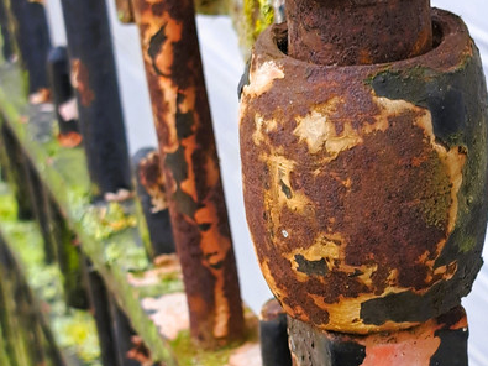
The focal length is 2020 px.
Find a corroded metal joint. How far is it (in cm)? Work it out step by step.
Pixel: (367, 181)
Edges: (362, 331), (372, 64)
Apparent size = √((372 − 362)² + (331 − 64)²) = 267 px
Actual size ≈ 6.2 cm
Depth = focal length × actual size / apparent size = 2020 × 6.2 / 267 = 46.9 cm
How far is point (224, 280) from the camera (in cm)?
67.7
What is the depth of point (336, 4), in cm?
46.3
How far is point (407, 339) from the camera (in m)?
0.498
